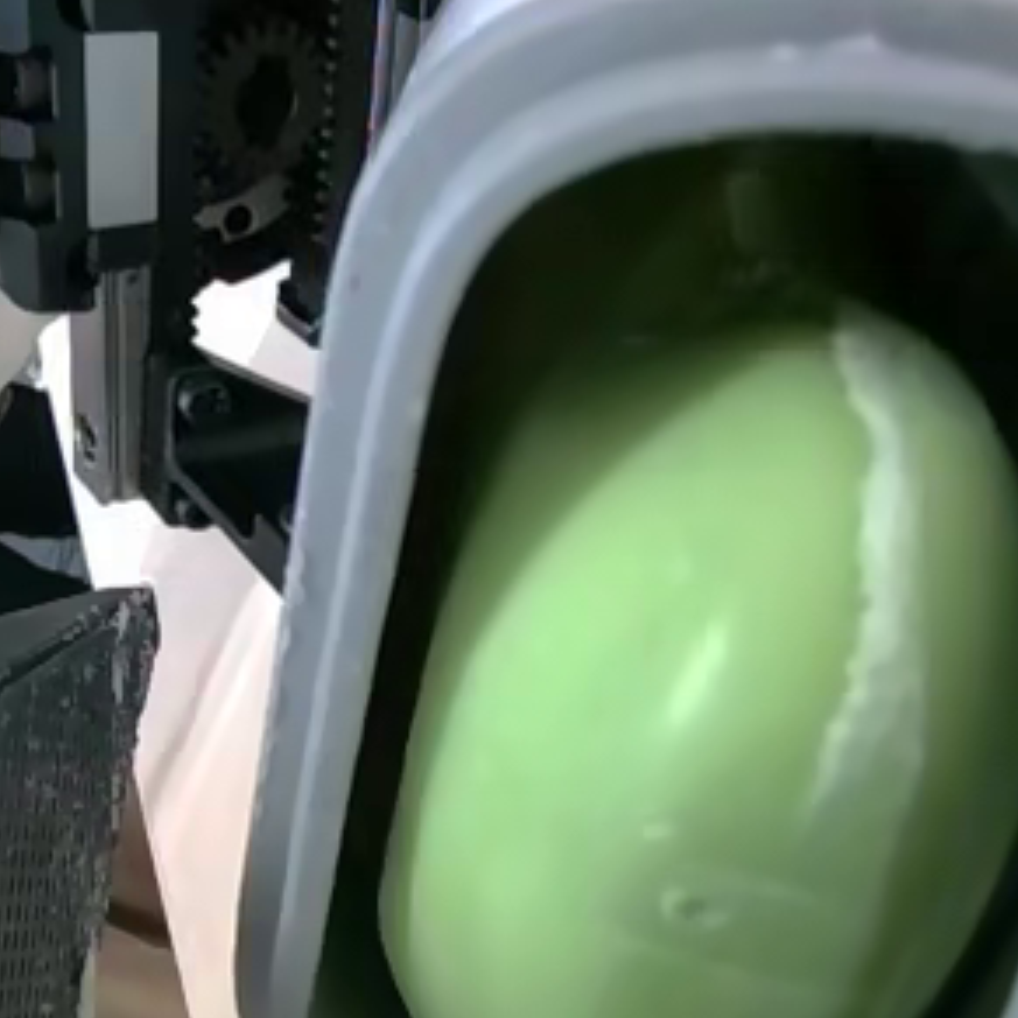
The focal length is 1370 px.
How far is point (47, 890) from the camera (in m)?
0.077
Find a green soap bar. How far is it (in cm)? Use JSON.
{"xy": [736, 711], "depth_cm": 5.5}
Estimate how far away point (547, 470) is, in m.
0.063
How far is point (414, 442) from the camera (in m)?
0.060
